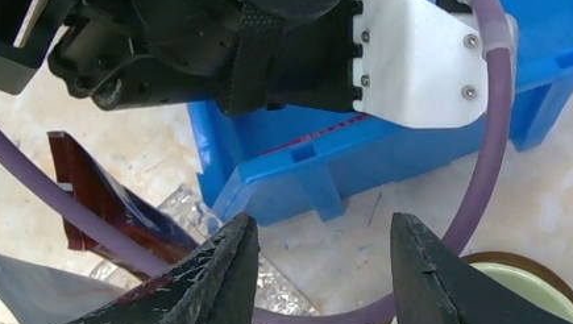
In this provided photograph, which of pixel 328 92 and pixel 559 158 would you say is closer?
pixel 328 92

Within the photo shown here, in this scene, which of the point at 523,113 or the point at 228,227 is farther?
the point at 523,113

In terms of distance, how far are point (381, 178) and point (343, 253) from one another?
0.054m

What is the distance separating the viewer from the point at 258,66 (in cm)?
19.7

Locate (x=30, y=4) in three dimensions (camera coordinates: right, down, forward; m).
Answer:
(-0.083, -0.052, 0.193)

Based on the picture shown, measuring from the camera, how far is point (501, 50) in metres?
0.192

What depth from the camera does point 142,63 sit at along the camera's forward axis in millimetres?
213

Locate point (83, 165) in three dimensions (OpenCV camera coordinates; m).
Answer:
(-0.075, 0.001, 0.222)

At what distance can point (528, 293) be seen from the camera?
22.9 cm

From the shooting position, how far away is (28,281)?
241 millimetres

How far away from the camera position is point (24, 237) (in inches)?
16.33

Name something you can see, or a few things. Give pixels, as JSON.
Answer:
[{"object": "green mug", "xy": [520, 281]}]

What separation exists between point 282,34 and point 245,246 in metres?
0.075

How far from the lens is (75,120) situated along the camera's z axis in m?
0.441

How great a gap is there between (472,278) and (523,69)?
0.202 metres

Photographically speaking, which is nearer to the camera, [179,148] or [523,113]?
[523,113]

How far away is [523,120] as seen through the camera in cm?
32.9

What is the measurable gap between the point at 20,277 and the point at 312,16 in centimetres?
16.1
